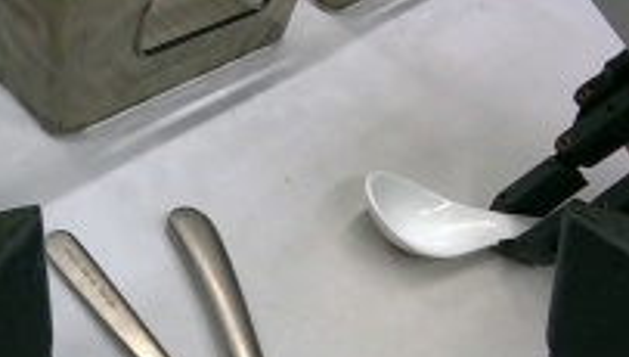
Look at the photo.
Say the depth of pixel (624, 94). A rough figure will do. Approx. 0.29 meters.
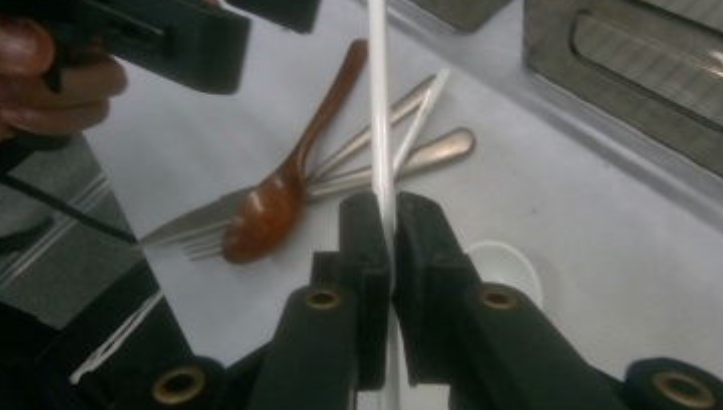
Say the depth of the wooden spoon seen at (274, 201). A rough figure will do. Approx. 0.25 meters.
